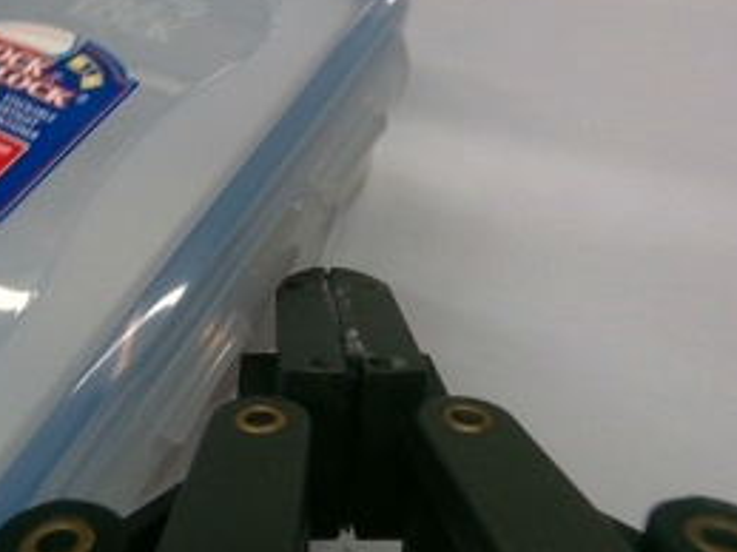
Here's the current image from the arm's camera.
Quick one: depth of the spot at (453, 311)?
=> 13.0 cm
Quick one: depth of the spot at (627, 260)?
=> 13.7 cm
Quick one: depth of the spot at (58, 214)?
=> 13.4 cm
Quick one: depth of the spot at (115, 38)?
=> 17.1 cm
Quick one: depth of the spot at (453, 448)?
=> 6.9 cm
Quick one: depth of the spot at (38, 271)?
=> 12.4 cm
